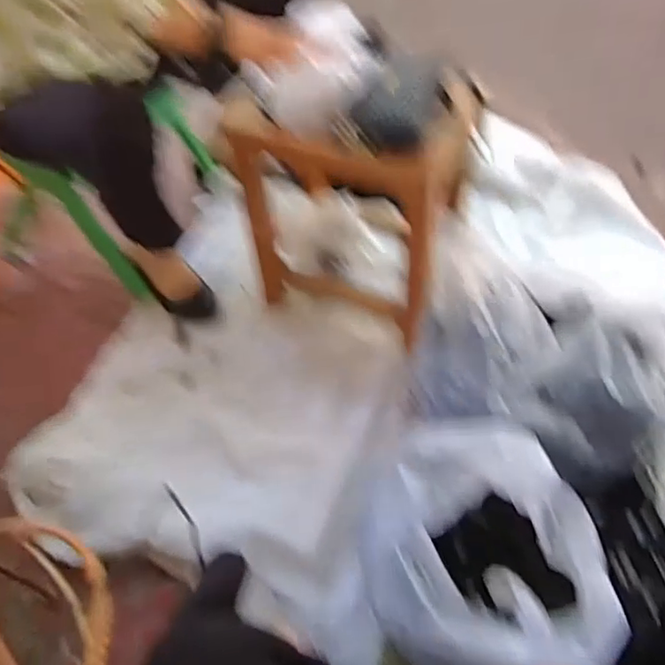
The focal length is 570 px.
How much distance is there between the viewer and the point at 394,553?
2.039 ft

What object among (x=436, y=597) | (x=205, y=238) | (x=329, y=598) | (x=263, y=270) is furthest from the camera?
(x=205, y=238)

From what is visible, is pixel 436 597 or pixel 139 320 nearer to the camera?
pixel 436 597

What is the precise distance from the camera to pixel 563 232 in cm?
116.1

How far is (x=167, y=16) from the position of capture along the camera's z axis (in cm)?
68.2

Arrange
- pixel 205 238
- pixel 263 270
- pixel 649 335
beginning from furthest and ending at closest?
pixel 205 238, pixel 263 270, pixel 649 335

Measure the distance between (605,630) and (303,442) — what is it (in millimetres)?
486

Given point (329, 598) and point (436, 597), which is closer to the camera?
point (436, 597)

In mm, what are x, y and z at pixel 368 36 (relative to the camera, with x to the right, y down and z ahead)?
(50, -395, 776)

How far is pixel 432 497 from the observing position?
2.196 feet

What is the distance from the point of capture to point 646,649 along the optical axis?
0.656 meters

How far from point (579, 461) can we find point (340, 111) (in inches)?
22.43

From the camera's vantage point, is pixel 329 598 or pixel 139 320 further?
pixel 139 320

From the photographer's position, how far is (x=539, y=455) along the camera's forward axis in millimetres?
658

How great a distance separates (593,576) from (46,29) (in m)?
1.000

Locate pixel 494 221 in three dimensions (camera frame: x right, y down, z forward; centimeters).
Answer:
(31.6, -21.4, 111.2)

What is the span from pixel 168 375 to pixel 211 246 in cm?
38.5

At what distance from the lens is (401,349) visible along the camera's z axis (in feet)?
3.178

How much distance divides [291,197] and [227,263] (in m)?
0.365

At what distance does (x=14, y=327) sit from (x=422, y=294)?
78.5 centimetres

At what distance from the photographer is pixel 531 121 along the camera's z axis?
55.09 inches

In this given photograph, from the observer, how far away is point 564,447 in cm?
79.5

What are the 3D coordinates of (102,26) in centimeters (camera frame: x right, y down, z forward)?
(-27.4, -36.6, 69.8)
